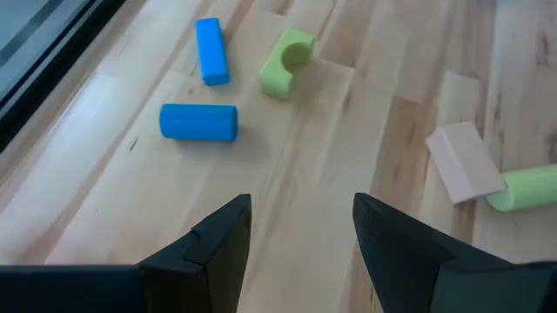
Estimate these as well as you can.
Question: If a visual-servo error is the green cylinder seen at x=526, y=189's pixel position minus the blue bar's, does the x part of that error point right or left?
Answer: right

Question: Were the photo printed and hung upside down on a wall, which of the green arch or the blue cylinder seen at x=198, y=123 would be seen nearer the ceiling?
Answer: the blue cylinder

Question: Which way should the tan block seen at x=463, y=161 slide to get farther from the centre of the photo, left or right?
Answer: right

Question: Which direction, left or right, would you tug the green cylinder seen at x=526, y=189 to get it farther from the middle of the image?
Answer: right

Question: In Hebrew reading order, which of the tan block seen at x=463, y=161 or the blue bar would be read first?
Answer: the tan block

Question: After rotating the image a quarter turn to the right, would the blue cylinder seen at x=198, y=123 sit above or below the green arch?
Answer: above

